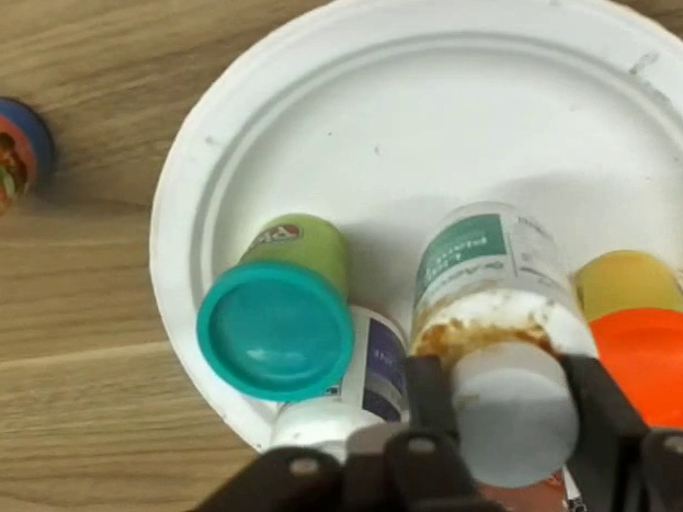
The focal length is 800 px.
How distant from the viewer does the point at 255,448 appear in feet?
1.093

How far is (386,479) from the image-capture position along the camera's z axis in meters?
0.119

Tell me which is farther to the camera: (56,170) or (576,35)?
(56,170)

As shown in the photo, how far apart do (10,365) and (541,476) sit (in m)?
0.264

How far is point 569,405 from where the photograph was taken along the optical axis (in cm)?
15.2

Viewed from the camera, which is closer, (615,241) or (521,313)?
(521,313)

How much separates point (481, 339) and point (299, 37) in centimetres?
11.9

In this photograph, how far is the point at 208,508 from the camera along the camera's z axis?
10.8cm

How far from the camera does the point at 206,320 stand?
0.830 feet

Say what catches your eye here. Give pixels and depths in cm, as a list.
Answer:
- teal lid [276,329]: 25.6 cm
- orange lid [663,367]: 24.8 cm
- white plate [466,122]: 26.9 cm

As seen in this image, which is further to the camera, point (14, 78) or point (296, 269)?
point (14, 78)

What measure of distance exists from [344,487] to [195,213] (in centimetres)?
17.2

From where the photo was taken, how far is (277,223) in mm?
289

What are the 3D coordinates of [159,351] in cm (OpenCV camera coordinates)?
(-7.6, 4.0, 33.4)

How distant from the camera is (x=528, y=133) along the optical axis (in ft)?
0.884

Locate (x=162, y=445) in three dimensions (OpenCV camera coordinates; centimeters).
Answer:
(-8.1, 8.6, 36.2)

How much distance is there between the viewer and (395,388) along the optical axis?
0.283m

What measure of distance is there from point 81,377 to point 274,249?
135 millimetres
